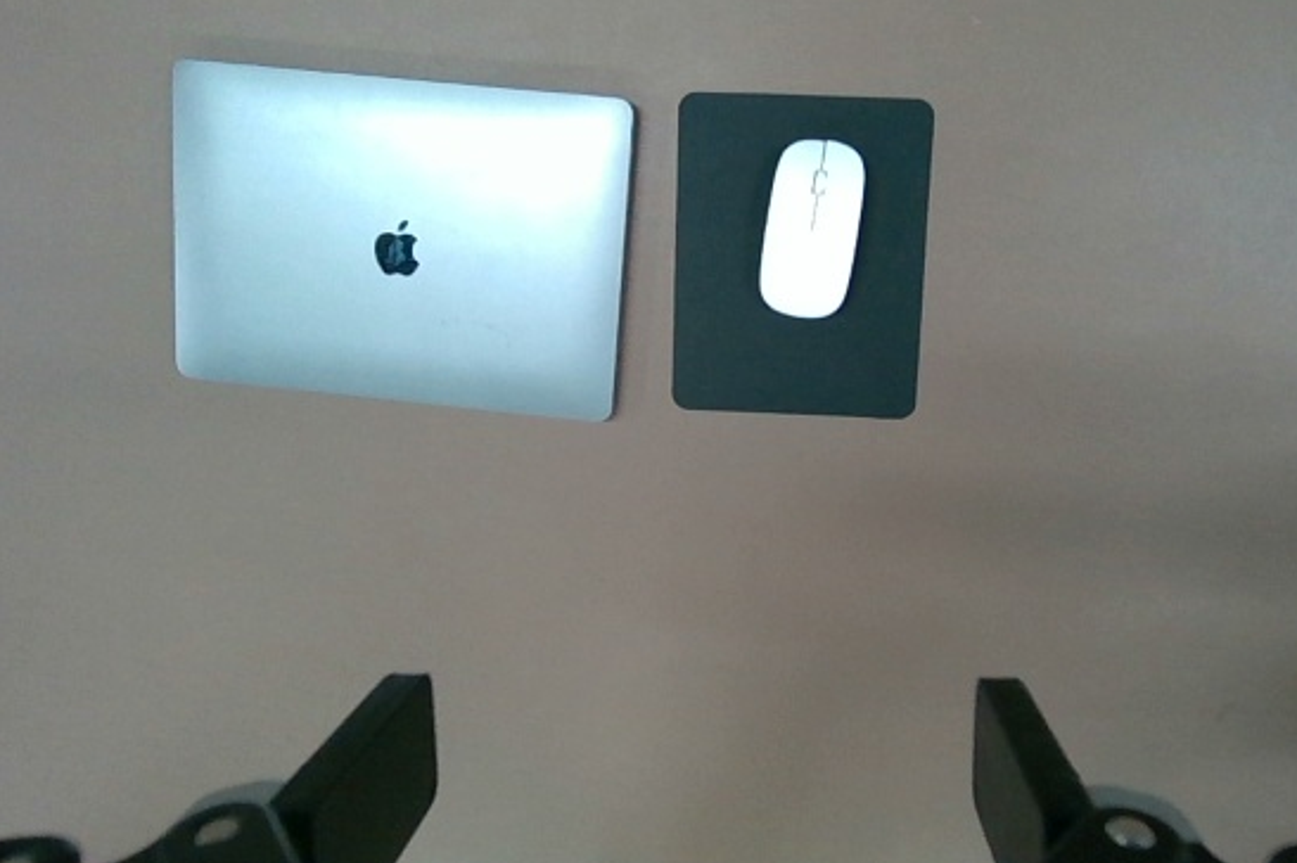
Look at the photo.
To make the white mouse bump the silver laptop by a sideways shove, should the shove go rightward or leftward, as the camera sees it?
leftward

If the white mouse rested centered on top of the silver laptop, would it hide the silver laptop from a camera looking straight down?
no

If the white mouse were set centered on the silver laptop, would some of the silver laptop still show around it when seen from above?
yes

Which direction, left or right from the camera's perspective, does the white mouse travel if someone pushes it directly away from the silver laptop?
right

